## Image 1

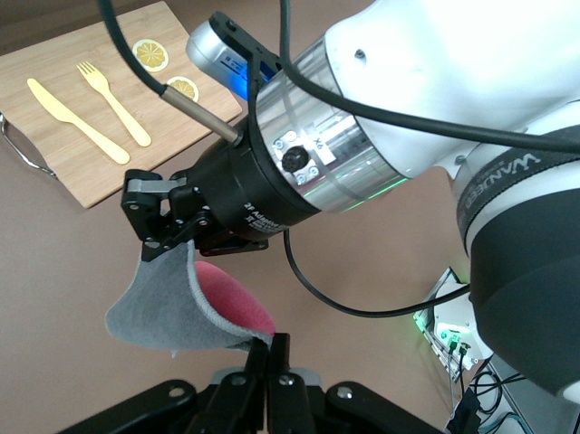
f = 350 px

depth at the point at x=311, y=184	20.6 centimeters
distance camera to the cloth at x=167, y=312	22.4 centimeters
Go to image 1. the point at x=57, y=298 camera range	50.8 centimeters
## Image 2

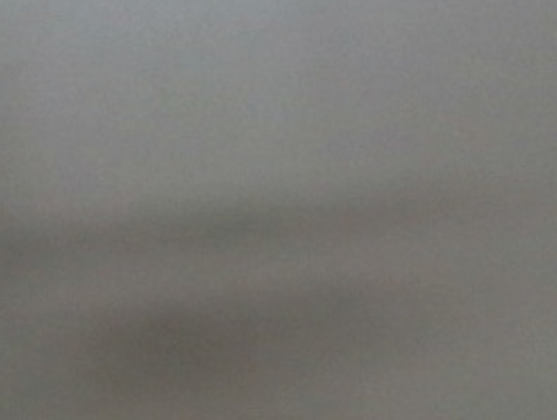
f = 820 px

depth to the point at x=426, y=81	56.2 centimeters
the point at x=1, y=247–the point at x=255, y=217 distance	17.8 centimeters
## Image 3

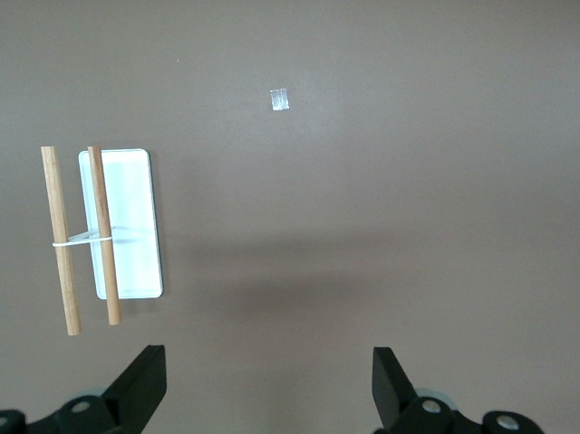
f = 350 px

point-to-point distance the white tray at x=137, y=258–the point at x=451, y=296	52.1 centimeters
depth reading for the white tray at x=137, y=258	56.6 centimeters
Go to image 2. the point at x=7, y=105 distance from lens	54.3 centimeters
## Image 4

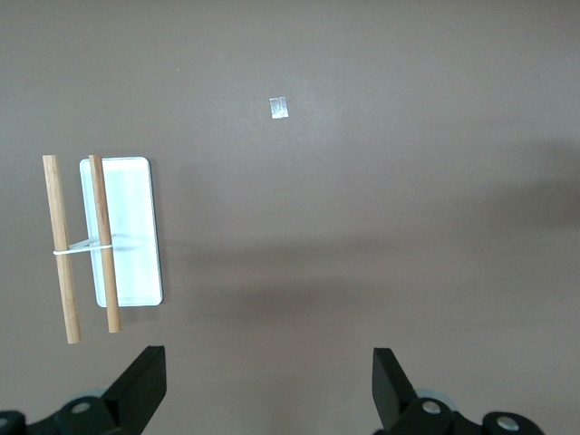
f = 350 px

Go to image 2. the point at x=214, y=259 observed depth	57.6 centimeters
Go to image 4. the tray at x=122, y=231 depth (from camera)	56.2 centimeters
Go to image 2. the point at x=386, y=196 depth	57.6 centimeters
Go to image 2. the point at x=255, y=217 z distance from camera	57.2 centimeters
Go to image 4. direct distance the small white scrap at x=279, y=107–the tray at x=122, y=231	31.7 centimeters
